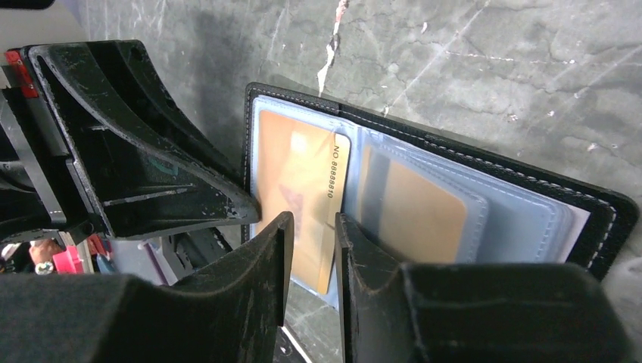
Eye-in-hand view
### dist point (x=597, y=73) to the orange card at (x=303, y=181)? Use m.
0.116m.

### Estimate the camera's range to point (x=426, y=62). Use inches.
4.3in.

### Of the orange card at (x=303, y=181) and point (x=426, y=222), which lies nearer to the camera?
Point (x=426, y=222).

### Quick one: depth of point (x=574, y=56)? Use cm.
8.2cm.

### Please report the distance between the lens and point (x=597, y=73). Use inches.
3.1in.

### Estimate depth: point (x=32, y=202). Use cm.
25.8cm.

